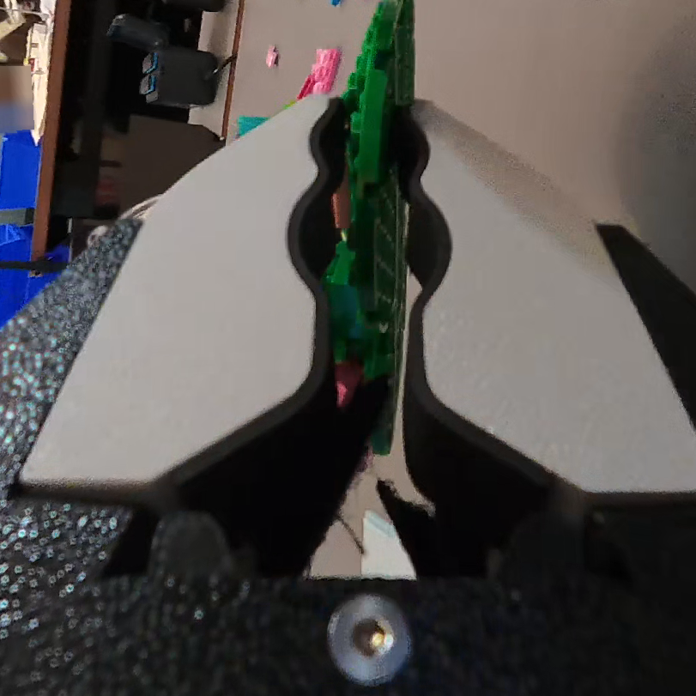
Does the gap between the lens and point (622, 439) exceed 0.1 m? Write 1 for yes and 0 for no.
0
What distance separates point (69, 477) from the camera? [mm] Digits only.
70
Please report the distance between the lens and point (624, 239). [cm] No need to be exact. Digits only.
9
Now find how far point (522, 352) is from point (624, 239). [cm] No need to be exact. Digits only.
3
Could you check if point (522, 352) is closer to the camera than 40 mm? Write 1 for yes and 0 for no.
0
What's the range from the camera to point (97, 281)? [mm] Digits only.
86
